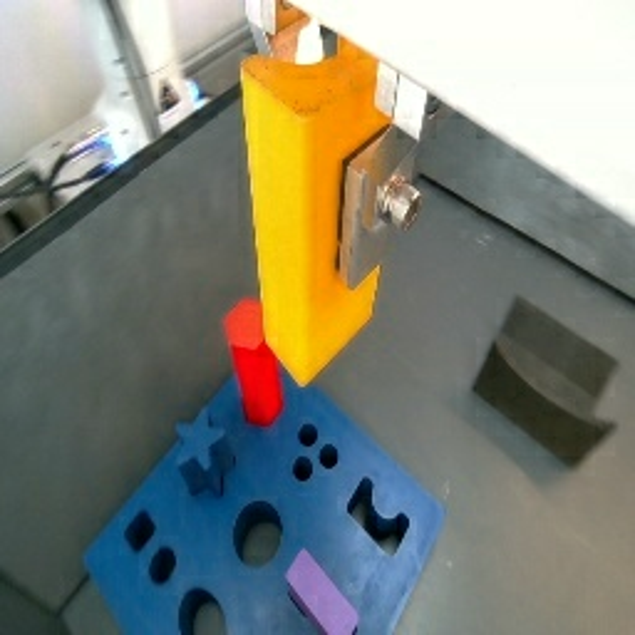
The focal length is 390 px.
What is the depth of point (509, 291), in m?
0.529
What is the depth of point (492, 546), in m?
0.378
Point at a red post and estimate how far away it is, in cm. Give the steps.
Location: (256, 368)
Edges: (240, 303), (270, 426)
Size in pixels = sqrt((270 - 240)**2 + (426 - 303)**2) = 127 px
Physical size ~ 10.9 cm
Depth = focal length * physical size / size in pixels = 390 * 10.9 / 127 = 33.5 cm
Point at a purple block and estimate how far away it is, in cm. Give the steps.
Location: (311, 589)
Edges: (303, 611), (333, 586)
Size in pixels = sqrt((333 - 303)**2 + (611 - 586)**2) = 39 px
Physical size ~ 2.7 cm
Depth = focal length * physical size / size in pixels = 390 * 2.7 / 39 = 27.0 cm
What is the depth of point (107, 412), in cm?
38.0
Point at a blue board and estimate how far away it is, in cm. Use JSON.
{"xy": [331, 492], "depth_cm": 35.7}
